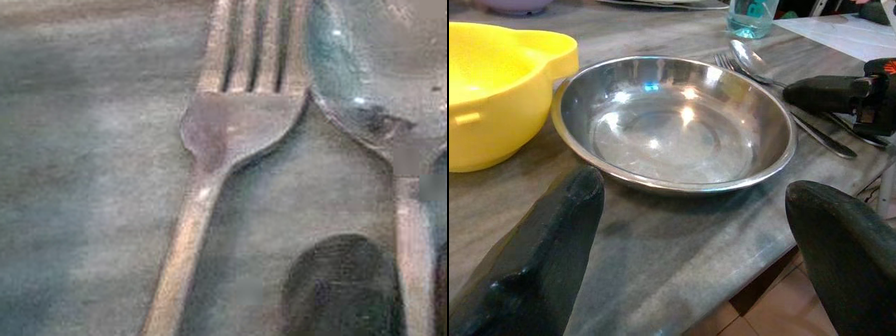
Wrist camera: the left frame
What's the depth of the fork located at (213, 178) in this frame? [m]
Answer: It's about 0.117 m away.
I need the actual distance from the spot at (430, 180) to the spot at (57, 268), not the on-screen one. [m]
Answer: The distance is about 0.064 m.
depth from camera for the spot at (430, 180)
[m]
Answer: That's 0.110 m.
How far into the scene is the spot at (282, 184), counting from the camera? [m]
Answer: It's about 0.114 m away.
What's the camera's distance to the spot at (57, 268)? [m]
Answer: Approximately 0.112 m.
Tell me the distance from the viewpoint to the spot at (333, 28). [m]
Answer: About 0.132 m from the camera.
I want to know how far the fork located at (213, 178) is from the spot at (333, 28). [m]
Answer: It comes to 0.041 m.
